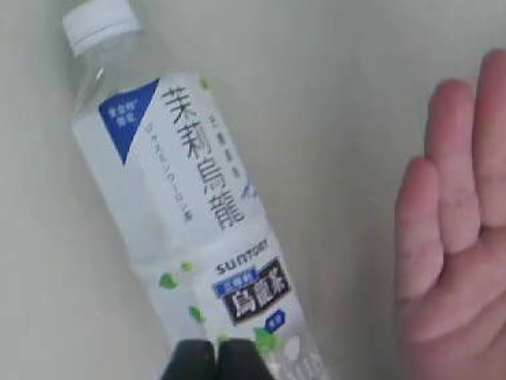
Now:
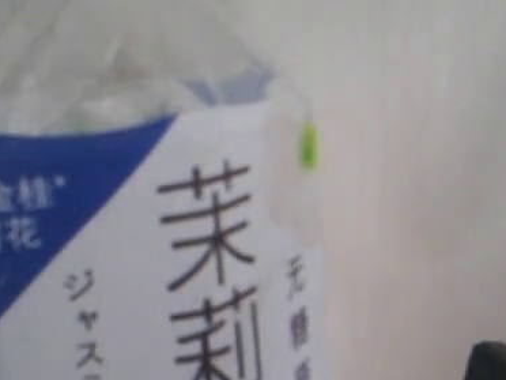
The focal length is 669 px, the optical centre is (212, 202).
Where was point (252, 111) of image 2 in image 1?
[181, 72]
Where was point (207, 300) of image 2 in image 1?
[185, 125]
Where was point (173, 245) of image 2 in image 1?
[170, 111]
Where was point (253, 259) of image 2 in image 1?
[196, 113]
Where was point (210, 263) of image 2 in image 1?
[182, 114]
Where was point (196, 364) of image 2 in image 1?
[188, 144]
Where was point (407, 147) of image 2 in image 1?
[263, 95]
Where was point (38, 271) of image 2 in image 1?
[137, 127]
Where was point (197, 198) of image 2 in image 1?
[173, 96]
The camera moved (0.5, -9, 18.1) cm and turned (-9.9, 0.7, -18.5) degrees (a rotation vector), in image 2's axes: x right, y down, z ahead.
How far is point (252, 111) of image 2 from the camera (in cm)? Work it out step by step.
In image 1: (181, 72)
Lens distortion: small
With the camera's turn undone = (181, 72) rotated by (9.9, -0.7, 18.5) degrees = (235, -56)
Disparity in y = -56 - 111 = -167 px
Pixels from centre = -56 - 202 = -258 px
Depth = (focal length * move down - pixels from centre * move ahead) / disparity = (669 * (-9) - (-258) * 18.1) / (-167) = (-6021 - (-4669.8)) / (-167) = -1351.2 / (-167) = 8.1 cm
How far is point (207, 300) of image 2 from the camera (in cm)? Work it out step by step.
In image 1: (185, 125)
Lens distortion: small
With the camera's turn undone = (185, 125) rotated by (9.9, -0.7, 18.5) degrees = (222, 0)
Disparity in y = 0 - 300 = -300 px
Pixels from centre = 0 - 202 = -202 px
Depth = (focal length * move down - pixels from centre * move ahead) / disparity = (669 * (-9) - (-202) * 18.1) / (-300) = (-6021 - (-3656.2)) / (-300) = -2364.8 / (-300) = 7.9 cm
